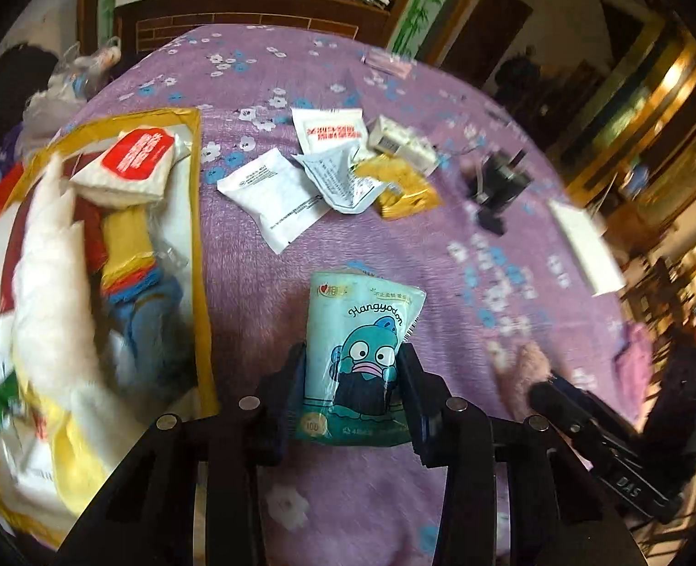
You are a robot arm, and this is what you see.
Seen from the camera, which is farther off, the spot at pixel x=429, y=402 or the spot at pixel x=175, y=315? the spot at pixel x=175, y=315
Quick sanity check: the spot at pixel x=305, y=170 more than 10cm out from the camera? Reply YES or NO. YES
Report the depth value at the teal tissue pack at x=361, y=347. 10.8cm
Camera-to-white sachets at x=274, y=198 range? 20.0cm
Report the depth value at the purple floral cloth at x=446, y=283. 22.0cm
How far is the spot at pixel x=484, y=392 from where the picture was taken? 17.9cm
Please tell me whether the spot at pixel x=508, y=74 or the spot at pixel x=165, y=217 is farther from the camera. the spot at pixel x=508, y=74
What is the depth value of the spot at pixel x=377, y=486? 13.1cm
